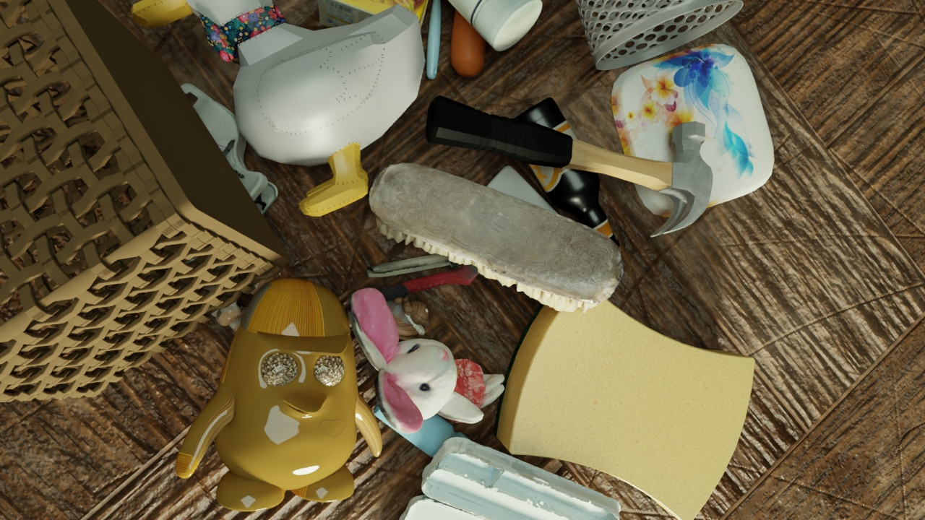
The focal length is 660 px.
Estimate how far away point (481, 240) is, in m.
0.652
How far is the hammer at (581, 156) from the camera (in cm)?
68.5
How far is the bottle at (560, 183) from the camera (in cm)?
73.5
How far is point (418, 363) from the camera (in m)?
0.624
